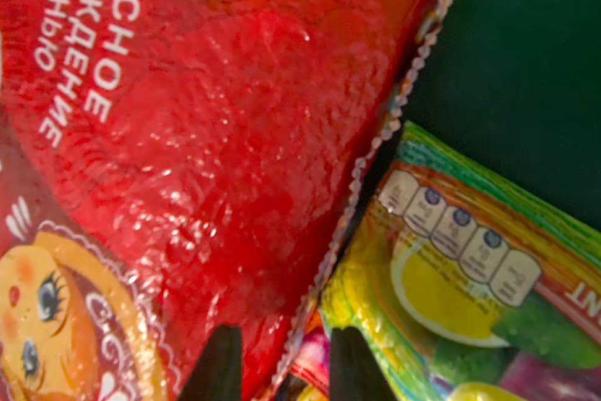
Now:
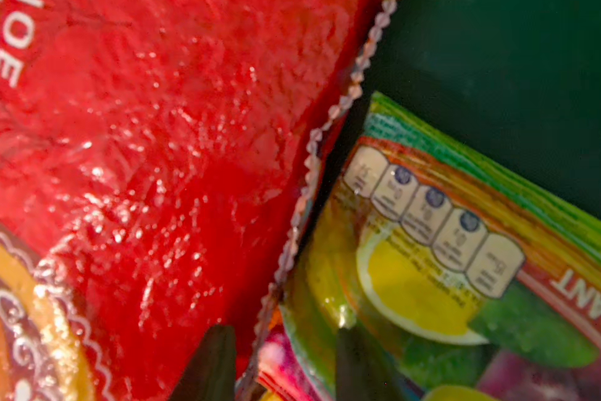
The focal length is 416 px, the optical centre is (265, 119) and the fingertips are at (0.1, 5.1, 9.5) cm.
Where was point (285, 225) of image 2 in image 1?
[327, 239]
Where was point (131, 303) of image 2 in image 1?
[200, 312]
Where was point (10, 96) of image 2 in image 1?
[101, 129]
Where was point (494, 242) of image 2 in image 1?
[514, 257]
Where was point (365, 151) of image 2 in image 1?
[398, 174]
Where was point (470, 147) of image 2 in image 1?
[493, 172]
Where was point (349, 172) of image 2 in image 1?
[384, 193]
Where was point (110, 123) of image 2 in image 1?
[186, 154]
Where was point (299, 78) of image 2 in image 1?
[345, 114]
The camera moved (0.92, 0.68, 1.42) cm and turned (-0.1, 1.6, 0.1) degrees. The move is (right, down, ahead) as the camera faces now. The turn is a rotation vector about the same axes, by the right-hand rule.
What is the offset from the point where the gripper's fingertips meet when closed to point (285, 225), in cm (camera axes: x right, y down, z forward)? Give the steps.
Same point in image 1: (327, 239)
Lens distortion: small
Corrected for the turn = (327, 239) rotated by (0.1, -1.6, -0.1) degrees = (315, 238)
Parallax in x = 315 − 285 = 30 px
Pixels from centre = 315 − 265 = 50 px
Depth = (focal length × move right − pixels from centre × move ahead) / parallax = (416 × 0.92 − 50 × 1.42) / 30 = (382.72 − 71) / 30 = 311.72 / 30 = 10.4 cm
Right of the camera ≈ 0.5 cm
Down from the camera ≈ 2.5 cm
From the fingertips = (right, down, depth) − fingertips = (0.5, 2.5, 10.4) − (0.1, 5.1, 9.5) = (0.4, -2.6, 0.9) cm
Between the fingers? no
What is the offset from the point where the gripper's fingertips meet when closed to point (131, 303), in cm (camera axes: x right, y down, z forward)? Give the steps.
Same point in image 1: (200, 312)
Lens distortion: small
Corrected for the turn = (200, 312) rotated by (0.1, -1.6, -0.1) degrees = (188, 312)
Parallax in x = 188 − 131 = 57 px
Pixels from centre = 188 − 265 = -77 px
Depth = (focal length × move right − pixels from centre × move ahead) / parallax = (416 × 0.92 − (-77) × 1.42) / 57 = (382.72 − (-109.34)) / 57 = 492.06 / 57 = 8.6 cm
Right of the camera ≈ -2.8 cm
Down from the camera ≈ 3.5 cm
From the fingertips = (right, down, depth) − fingertips = (-2.8, 3.5, 8.6) − (0.1, 5.1, 9.5) = (-2.9, -1.6, -0.9) cm
Between the fingers? maybe
